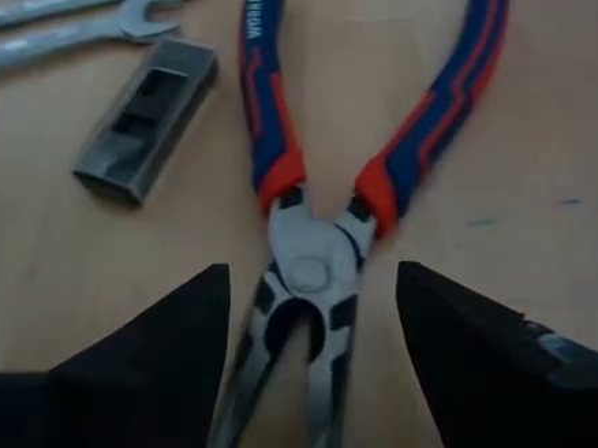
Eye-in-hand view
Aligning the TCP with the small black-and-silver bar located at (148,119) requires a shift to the left.
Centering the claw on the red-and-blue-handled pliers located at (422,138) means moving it 4 cm right and 3 cm up.
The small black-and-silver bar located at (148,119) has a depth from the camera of 15 cm.
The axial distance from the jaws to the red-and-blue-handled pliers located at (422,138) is 4 cm.
